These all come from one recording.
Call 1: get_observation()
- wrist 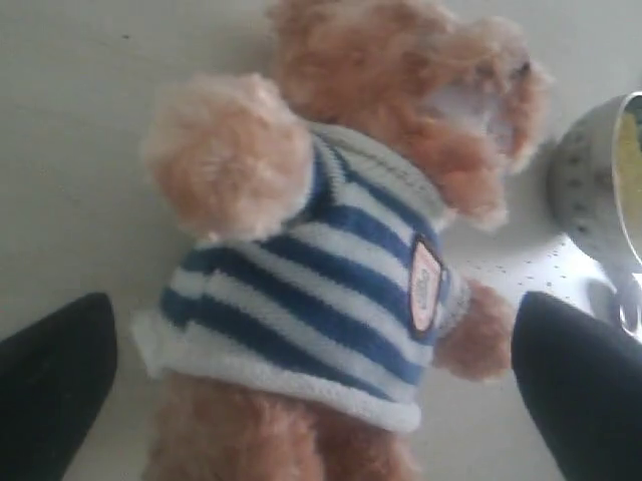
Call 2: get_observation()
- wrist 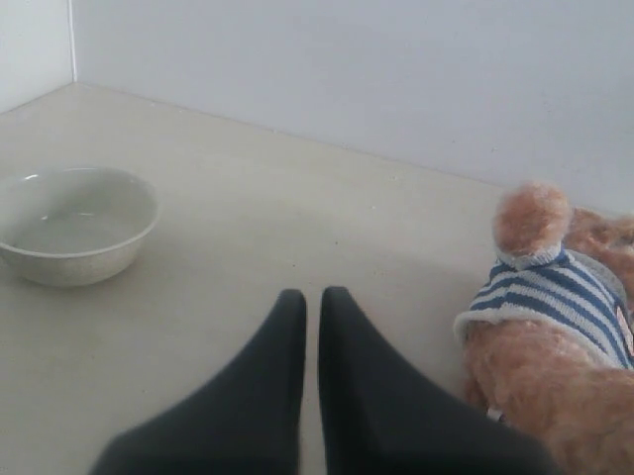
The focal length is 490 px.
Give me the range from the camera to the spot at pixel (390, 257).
It's about 48.3 cm away.
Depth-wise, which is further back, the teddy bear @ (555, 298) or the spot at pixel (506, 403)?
The teddy bear @ (555, 298) is deeper.
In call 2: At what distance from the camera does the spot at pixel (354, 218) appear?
53.6 cm from the camera.
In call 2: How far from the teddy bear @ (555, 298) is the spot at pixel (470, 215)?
About 29.7 cm apart.
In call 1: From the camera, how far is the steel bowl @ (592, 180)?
35.3 cm or so.
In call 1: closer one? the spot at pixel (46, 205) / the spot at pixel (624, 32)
The spot at pixel (46, 205) sits closer.
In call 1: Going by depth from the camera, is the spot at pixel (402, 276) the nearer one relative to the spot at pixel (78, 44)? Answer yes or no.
yes
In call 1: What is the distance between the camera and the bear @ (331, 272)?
It's about 16.2 cm away.
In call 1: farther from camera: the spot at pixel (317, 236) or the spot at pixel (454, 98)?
The spot at pixel (454, 98) is the farther one.
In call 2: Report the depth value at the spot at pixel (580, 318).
About 29.4 cm.
